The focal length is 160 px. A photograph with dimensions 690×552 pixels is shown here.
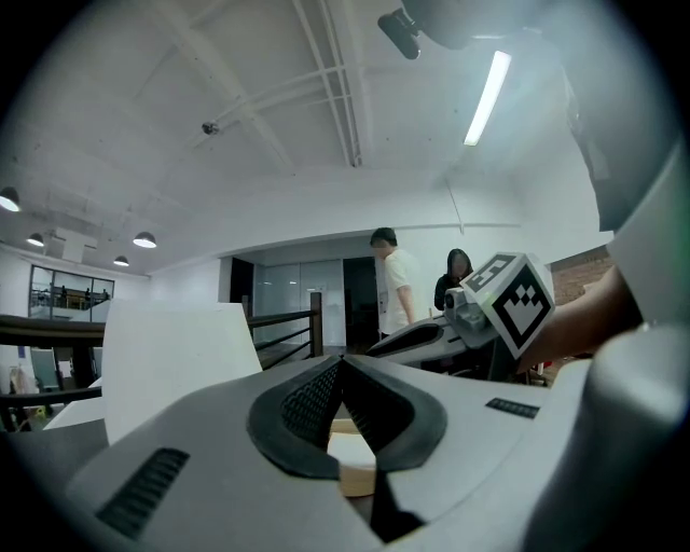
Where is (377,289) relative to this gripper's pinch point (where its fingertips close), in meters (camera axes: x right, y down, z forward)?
(0.886, 0.306, 4.030)

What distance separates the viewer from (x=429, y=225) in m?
2.188

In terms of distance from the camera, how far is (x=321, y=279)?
4435 millimetres

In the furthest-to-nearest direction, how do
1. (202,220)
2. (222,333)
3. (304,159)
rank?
(202,220)
(304,159)
(222,333)

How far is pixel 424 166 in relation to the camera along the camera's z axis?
2.332m

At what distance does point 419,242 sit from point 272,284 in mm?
4132

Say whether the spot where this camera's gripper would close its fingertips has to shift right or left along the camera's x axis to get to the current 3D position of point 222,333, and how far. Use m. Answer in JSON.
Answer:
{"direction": "left", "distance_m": 0.125}

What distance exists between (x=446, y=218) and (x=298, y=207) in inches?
94.41

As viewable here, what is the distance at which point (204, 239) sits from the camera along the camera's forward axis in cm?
299.6

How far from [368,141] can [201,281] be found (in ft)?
14.725

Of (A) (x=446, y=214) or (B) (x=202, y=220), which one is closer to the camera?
(A) (x=446, y=214)

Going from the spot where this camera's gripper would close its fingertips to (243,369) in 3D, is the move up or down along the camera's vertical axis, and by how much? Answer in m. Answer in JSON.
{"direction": "down", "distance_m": 0.044}

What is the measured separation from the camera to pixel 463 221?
2077 millimetres

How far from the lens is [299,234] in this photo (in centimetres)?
252.8

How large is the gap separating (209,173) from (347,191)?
279.1cm

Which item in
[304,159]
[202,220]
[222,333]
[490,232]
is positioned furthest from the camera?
[202,220]

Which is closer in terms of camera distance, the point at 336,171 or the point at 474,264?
the point at 474,264

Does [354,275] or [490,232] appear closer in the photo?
[490,232]

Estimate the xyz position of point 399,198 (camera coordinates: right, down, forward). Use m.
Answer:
(0.874, -1.199, 2.323)

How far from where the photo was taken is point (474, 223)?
2036mm

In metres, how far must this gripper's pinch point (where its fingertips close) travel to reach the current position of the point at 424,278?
2.327

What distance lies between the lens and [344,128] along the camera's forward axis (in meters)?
1.823

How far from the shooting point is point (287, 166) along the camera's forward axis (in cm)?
251.8

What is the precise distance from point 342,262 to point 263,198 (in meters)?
2.477

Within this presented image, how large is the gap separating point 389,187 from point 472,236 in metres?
1.515

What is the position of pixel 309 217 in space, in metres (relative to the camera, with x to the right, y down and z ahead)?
(-0.544, -0.955, 2.538)

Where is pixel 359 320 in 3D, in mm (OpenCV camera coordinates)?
(439, 1224, 4296)
